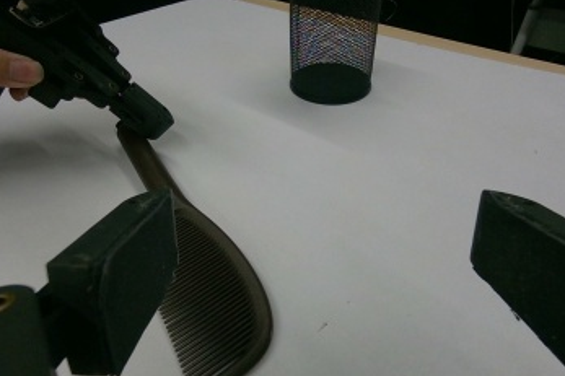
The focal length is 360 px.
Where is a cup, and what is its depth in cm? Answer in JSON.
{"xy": [334, 13], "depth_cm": 28.1}
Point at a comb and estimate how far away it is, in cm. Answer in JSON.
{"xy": [215, 311], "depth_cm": 17.6}
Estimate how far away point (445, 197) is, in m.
0.241
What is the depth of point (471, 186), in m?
0.249
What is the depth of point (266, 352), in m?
0.166
